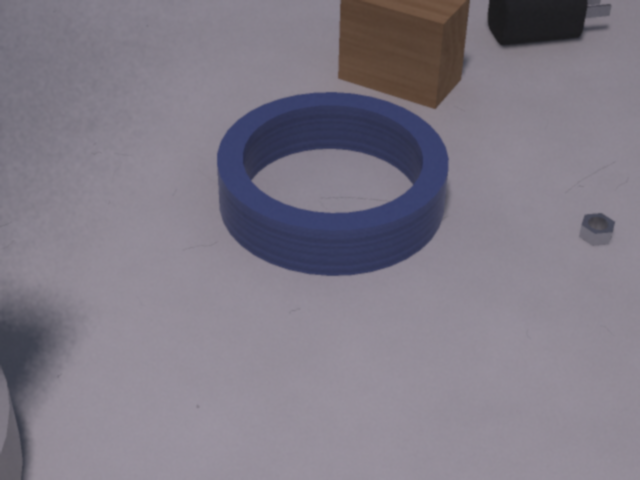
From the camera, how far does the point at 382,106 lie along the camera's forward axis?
509 mm

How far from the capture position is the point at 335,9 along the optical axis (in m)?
0.62

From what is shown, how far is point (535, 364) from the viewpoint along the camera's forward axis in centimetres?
42.4

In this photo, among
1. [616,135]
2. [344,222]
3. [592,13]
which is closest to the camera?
[344,222]

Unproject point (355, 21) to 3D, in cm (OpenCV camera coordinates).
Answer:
(1.7, -10.4, 54.5)

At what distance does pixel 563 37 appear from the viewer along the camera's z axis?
1.957 feet

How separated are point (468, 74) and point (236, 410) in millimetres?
246

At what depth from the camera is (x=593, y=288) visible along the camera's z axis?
45.6 cm

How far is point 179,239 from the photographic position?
1.559 feet

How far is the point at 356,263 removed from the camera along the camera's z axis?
456 mm

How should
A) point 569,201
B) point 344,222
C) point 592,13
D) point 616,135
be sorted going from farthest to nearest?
point 592,13 → point 616,135 → point 569,201 → point 344,222

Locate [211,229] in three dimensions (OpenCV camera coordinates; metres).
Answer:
(-0.046, -0.004, 0.480)

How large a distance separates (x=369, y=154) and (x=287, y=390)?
0.485ft

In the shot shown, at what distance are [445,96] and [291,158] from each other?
9.0 cm

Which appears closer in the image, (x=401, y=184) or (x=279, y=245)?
(x=279, y=245)

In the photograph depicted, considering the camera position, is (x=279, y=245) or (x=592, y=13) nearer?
(x=279, y=245)

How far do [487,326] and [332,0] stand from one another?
0.26m

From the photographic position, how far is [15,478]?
14.44 inches

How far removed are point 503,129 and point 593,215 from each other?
78 mm

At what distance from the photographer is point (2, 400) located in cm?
36.4

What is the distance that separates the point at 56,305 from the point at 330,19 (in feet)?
0.82

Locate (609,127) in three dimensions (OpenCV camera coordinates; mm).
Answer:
(137, -53, 542)

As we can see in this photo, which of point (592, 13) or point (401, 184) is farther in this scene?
point (592, 13)
